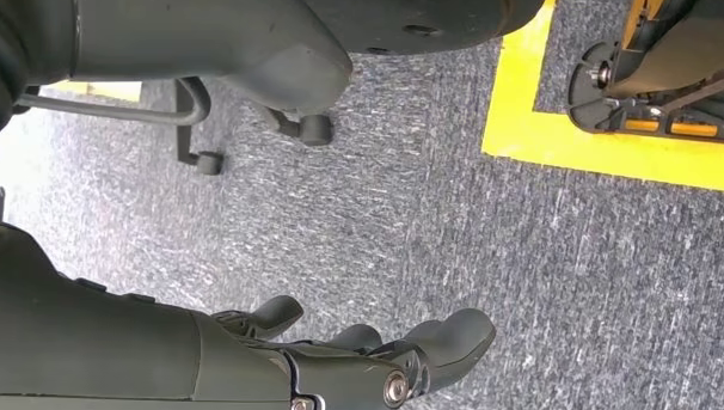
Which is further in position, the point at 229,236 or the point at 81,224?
the point at 81,224

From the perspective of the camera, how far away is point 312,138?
0.82 meters

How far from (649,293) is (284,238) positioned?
53.5 centimetres

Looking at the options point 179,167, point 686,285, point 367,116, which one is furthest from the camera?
point 179,167

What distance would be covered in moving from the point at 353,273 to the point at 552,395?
31.5 centimetres

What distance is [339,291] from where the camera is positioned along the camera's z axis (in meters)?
0.80

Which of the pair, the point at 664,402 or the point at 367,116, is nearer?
the point at 664,402

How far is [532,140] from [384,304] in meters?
0.30

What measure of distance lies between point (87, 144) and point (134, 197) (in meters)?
0.28

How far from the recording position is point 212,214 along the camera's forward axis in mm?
999

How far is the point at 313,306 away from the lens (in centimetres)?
82.9

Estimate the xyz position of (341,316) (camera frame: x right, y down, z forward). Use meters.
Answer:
(-0.032, 0.166, 0.794)

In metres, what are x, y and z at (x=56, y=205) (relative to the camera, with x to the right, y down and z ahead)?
(-0.837, 0.000, 1.446)

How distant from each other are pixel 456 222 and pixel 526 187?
0.10 meters

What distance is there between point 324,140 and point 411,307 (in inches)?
11.28

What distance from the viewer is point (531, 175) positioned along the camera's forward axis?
0.63m

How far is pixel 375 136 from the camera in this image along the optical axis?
0.77 metres

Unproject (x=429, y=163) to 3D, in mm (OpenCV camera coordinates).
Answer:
(89, -55, 712)

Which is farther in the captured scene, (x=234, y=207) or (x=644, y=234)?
(x=234, y=207)

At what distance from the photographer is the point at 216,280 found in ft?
3.23

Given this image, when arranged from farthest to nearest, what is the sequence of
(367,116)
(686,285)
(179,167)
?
1. (179,167)
2. (367,116)
3. (686,285)

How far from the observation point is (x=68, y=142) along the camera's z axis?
141.5 centimetres

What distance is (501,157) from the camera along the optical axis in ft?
2.13
